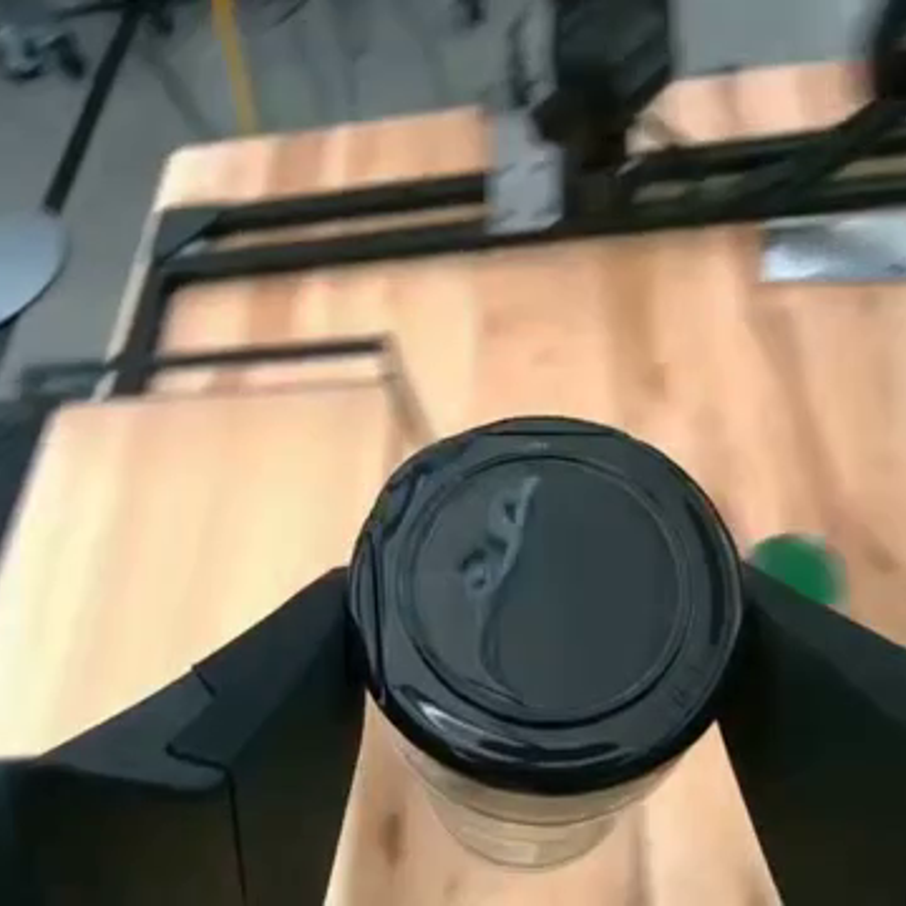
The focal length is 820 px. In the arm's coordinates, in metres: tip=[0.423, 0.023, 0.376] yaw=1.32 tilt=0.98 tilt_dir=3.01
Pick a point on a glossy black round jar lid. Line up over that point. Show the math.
Glossy black round jar lid: at (544, 597)
Going straight down, the gripper lands at: (545, 602)
Error right in the image ≈ 0.002 m
Error up in the image ≈ -0.010 m
Image right, in the arm's axes = (cos(yaw), sin(yaw)) = (cos(1.32), sin(1.32)) = (0.248, 0.969)
Image up, in the arm's axes = (-sin(yaw), cos(yaw)) = (-0.969, 0.248)
Move = error right * image right + error up * image up = 0.002 * (0.248, 0.969) + (-0.010) * (-0.969, 0.248) = (0.010, -0.001) m
Goal = tip + move = (0.423, 0.023) + (0.010, -0.001) = (0.433, 0.022) m
Distance to move = sqrt(0.010^2 + (-0.001)^2) = 0.010 m
Lined up to begin with (within 0.02 m)? 0.010 < 0.02, so yes
